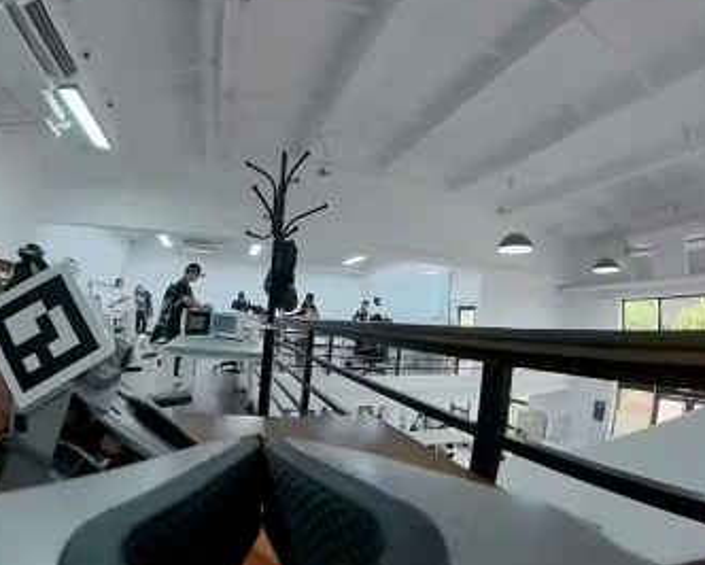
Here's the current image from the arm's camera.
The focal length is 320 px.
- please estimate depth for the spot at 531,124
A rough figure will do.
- 4.7 m.
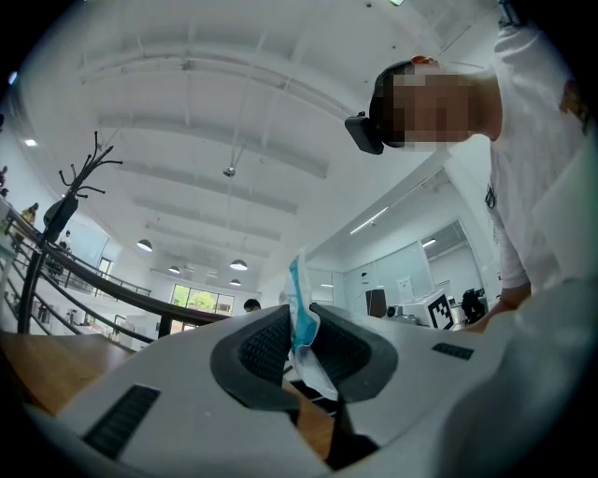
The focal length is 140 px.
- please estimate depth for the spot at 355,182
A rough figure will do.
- 2.2 m.
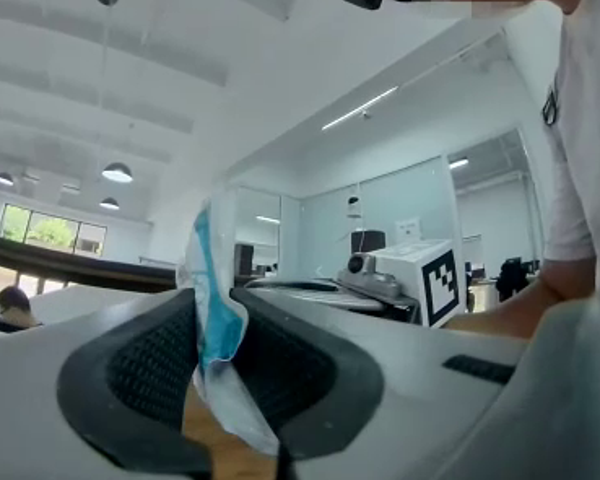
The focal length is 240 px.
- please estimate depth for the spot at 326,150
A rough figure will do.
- 4.9 m.
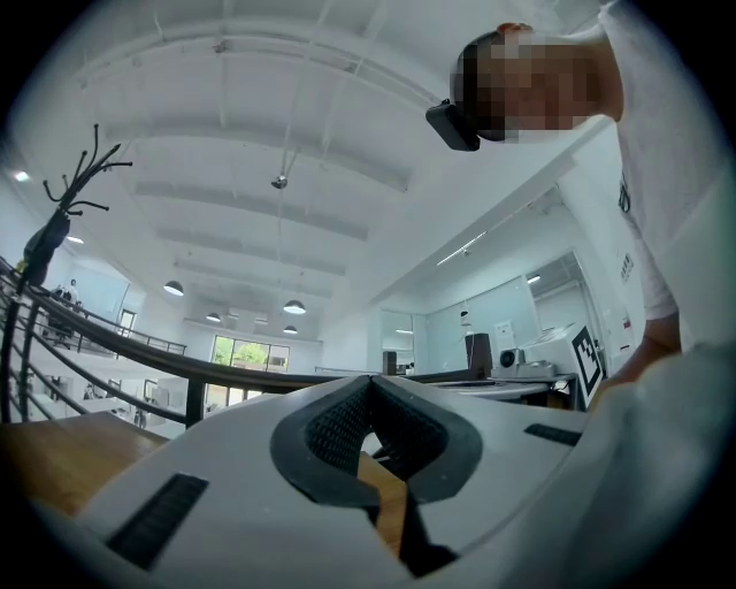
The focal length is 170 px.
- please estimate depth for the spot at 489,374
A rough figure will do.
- 1.1 m.
